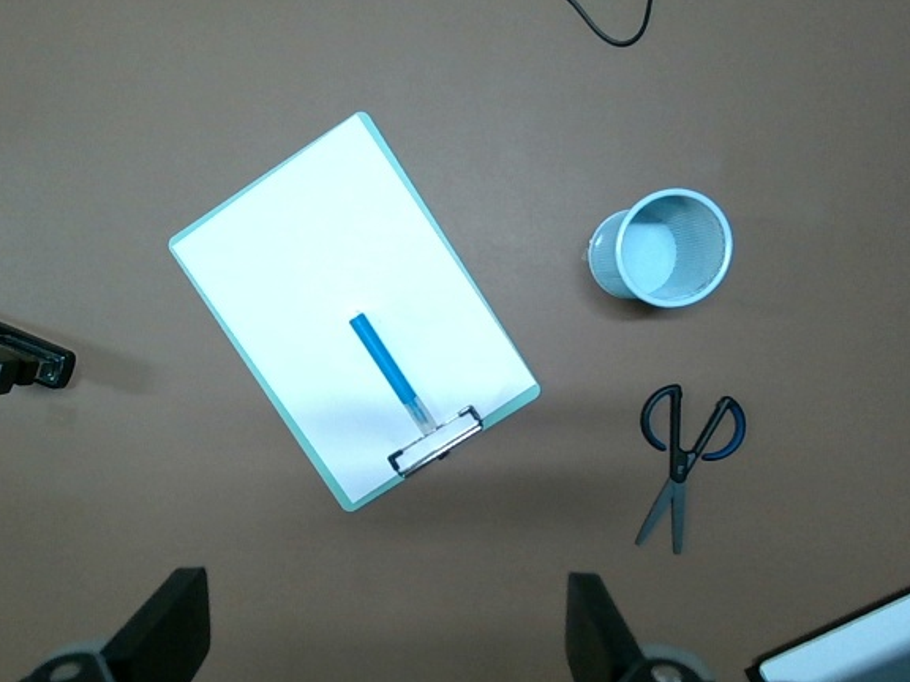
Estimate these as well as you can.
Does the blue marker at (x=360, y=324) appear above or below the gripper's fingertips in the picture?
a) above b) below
a
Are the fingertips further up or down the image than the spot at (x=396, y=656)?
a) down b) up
b
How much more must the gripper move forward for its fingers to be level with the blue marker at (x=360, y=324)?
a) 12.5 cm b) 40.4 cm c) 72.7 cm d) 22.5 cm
b
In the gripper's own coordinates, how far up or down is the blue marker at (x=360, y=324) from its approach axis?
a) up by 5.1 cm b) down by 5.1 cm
a
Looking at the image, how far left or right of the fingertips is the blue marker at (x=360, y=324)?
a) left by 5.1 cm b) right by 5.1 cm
a
